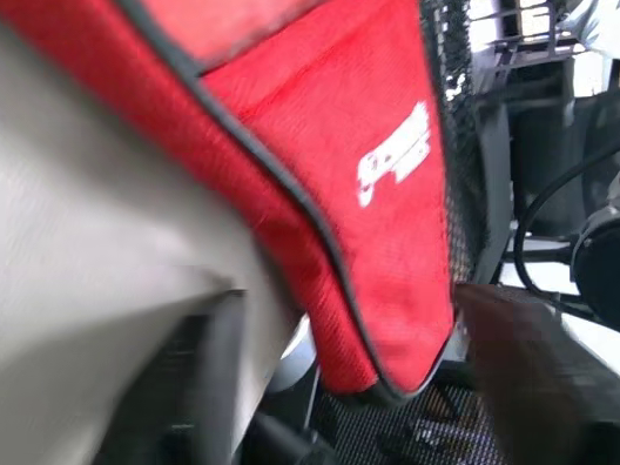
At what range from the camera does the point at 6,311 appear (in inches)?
3.11

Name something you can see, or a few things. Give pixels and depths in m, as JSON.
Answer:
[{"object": "logo", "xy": [396, 157], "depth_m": 0.132}]

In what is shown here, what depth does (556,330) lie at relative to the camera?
77mm

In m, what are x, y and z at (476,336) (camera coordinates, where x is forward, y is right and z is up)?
(0.097, 0.035, -0.022)

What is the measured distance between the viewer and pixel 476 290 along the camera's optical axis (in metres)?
0.100

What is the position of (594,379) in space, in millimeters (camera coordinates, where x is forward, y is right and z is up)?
(67, 42, -22)

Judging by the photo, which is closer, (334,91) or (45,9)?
(45,9)

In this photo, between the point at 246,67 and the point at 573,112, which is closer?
the point at 246,67

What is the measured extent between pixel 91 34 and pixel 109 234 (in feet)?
0.120

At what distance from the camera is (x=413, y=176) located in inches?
5.59

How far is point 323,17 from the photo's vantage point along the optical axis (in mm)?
103

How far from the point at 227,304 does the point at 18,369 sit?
41mm

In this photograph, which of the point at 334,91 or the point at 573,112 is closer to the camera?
the point at 334,91

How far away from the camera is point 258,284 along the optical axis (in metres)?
0.122

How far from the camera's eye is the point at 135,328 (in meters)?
0.097

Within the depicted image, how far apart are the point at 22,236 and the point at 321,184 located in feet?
0.193

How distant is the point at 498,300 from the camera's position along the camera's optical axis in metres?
0.090

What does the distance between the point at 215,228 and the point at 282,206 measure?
20mm
